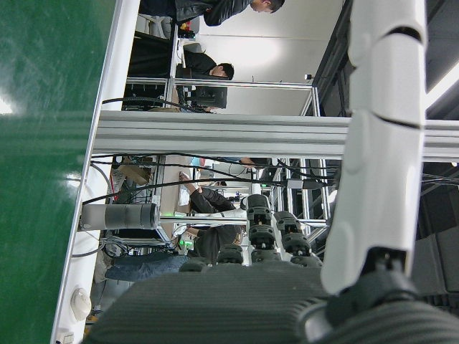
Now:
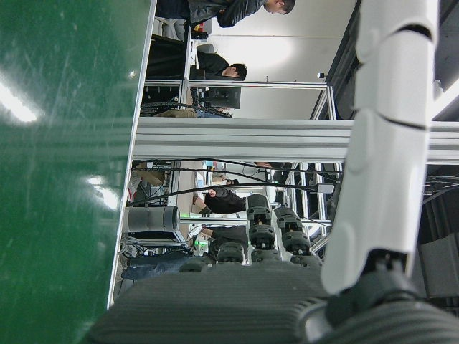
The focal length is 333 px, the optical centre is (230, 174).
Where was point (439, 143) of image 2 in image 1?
hidden
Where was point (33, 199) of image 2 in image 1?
out of view
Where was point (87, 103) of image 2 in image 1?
[45, 94]
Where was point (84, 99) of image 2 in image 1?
[40, 91]
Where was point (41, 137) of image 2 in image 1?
out of view
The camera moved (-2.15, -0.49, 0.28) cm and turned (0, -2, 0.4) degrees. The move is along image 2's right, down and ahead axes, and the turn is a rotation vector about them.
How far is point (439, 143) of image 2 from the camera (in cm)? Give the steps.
Match in image 1: hidden, so can't triangulate
Depth by eye ≈ 50.3 cm
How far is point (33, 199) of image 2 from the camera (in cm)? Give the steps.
Match in image 1: out of view, so can't triangulate
Depth by eye ≈ 17.3 cm
